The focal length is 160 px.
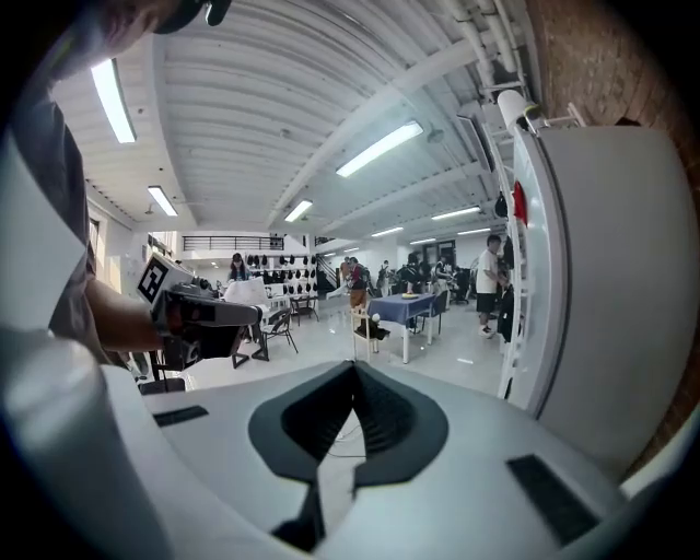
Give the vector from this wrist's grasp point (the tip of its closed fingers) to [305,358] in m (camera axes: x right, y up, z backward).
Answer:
(-0.672, -1.057, -2.060)

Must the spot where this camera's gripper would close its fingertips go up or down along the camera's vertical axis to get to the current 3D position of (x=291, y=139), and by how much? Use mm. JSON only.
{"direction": "up", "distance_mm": 1815}

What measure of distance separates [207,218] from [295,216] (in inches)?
99.80

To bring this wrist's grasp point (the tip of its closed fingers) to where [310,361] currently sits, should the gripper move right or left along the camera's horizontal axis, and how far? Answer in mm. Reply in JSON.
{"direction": "left", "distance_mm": 585}

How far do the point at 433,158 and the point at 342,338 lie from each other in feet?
11.068

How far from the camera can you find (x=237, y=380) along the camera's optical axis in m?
1.535

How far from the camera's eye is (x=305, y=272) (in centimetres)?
480.1

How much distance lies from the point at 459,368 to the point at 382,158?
9.947 ft

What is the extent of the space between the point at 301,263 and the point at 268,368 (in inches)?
131.78

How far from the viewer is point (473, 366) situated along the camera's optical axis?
60.28 inches

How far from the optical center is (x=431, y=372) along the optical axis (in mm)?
1600

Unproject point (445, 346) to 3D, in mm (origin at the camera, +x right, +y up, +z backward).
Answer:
(1354, -974, -2154)

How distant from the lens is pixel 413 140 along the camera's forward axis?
175.4 centimetres

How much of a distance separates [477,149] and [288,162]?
8.515 ft

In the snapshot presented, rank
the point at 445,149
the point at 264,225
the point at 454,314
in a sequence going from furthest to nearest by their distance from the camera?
the point at 264,225 > the point at 454,314 > the point at 445,149

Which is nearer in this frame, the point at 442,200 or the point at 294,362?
the point at 294,362

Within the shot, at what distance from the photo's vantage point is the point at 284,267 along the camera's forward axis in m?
4.418

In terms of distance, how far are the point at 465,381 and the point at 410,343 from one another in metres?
1.098

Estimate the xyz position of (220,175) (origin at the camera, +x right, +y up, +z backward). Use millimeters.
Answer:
(-2132, 1675, -1954)

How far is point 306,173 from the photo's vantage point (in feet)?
7.142

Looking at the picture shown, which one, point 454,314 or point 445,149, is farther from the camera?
point 454,314

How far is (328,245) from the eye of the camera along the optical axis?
502.8 centimetres

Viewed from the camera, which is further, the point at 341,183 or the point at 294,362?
the point at 341,183

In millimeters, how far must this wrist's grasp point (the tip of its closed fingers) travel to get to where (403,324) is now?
1788

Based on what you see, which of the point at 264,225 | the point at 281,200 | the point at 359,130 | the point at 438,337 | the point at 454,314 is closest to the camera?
the point at 359,130

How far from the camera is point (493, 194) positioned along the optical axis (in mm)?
2892

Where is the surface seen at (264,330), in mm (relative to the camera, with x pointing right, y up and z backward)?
(-1294, -737, -2166)
